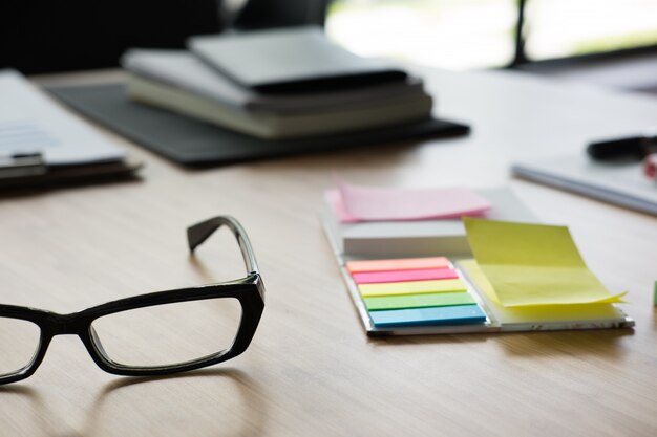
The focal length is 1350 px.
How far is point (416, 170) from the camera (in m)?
0.741
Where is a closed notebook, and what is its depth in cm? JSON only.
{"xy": [289, 60], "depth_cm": 83.1}
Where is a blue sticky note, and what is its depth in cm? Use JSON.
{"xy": [428, 317], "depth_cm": 52.8}
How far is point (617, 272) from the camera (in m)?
0.582
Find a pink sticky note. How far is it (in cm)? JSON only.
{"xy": [407, 202], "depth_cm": 63.7}
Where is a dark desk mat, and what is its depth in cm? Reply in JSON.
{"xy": [214, 137], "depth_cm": 79.4}
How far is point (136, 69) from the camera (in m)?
0.894
